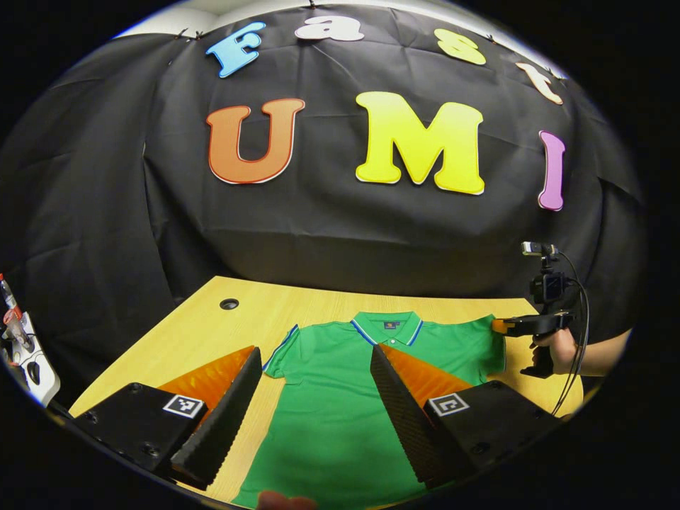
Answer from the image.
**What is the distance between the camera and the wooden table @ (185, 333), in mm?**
385 millimeters

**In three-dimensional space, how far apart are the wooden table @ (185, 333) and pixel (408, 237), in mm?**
590 millimeters

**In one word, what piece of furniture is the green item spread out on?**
Table

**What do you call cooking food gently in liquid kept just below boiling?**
Simmering

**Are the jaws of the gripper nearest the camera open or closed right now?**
They are open.

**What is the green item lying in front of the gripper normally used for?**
It is normally worn as clothing on the upper body.

